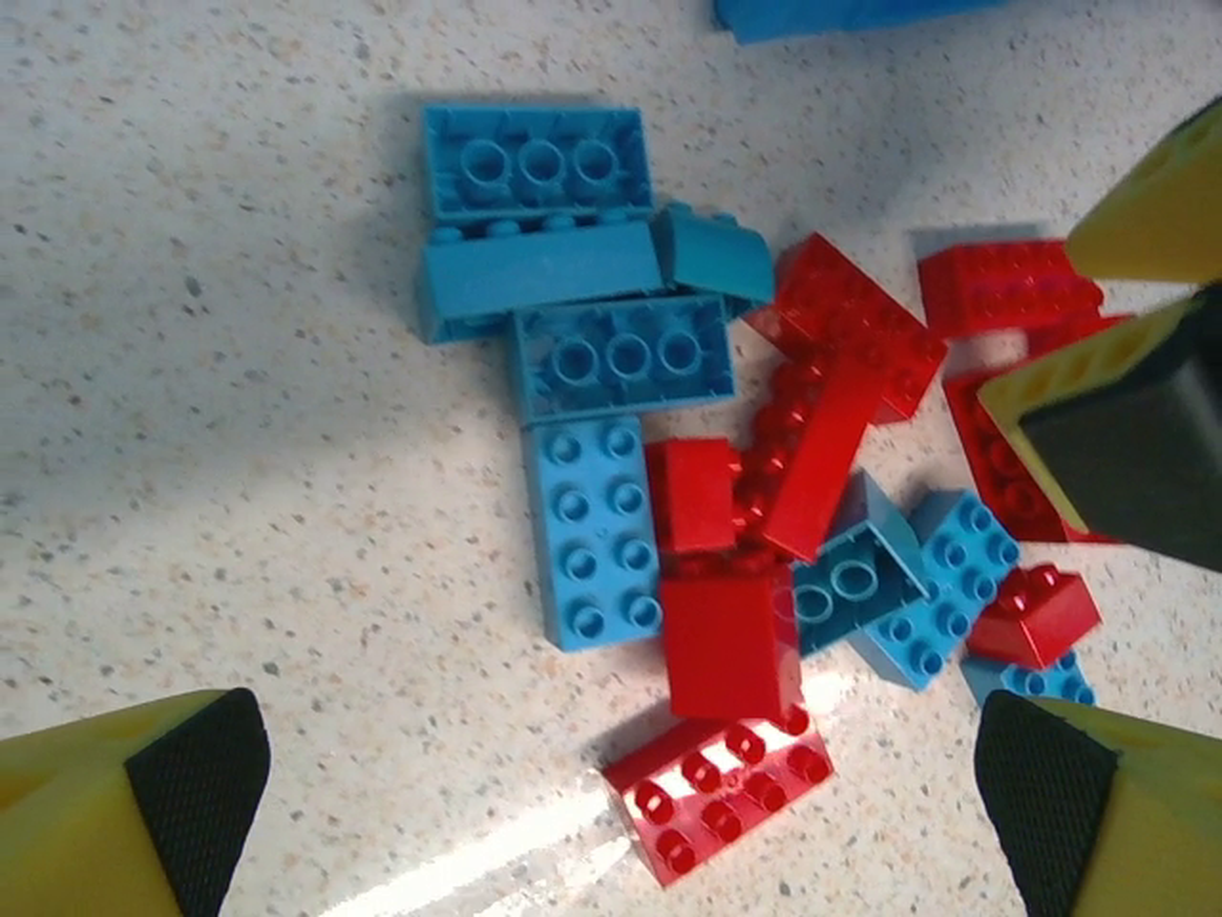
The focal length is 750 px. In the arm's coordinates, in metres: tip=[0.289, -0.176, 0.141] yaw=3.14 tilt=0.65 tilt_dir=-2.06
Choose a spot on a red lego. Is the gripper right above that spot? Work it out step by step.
Red lego: pixel (707, 782)
Where the gripper would land: (470, 614)
Error right in the image ≈ 0.066 m
Error up in the image ≈ -0.048 m
Image right, in the arm's axes = (cos(yaw), sin(yaw)) = (cos(3.14), sin(3.14)) = (-1.000, 0.002)
Image up, in the arm's axes = (-sin(yaw), cos(yaw)) = (-0.002, -1.000)
Move = error right · image right + error up · image up = 0.066 · (-1.000, 0.002) + (-0.048) · (-0.002, -1.000) = (-0.066, 0.048) m
Target = tip + move = (0.289, -0.176) + (-0.066, 0.048) = (0.223, -0.128) m
Length of the move = √((-0.066)² + 0.048²) = 0.082 m
Lined up (within 0.02 m)? 0.082 ≥ 0.02, so no
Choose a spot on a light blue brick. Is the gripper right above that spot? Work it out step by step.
Light blue brick: pixel (631, 354)
Where the gripper would land: (470, 614)
Error right in the image ≈ 0.041 m
Error up in the image ≈ 0.075 m
Image right, in the arm's axes = (cos(yaw), sin(yaw)) = (cos(3.14), sin(3.14)) = (-1.000, 0.002)
Image up, in the arm's axes = (-sin(yaw), cos(yaw)) = (-0.002, -1.000)
Move = error right · image right + error up · image up = 0.041 · (-1.000, 0.002) + 0.075 · (-0.002, -1.000) = (-0.041, -0.075) m
Target = tip + move = (0.289, -0.176) + (-0.041, -0.075) = (0.248, -0.251) m
Length of the move = √((-0.041)² + (-0.075)²) = 0.085 m
Lined up (within 0.02 m)? 0.085 ≥ 0.02, so no
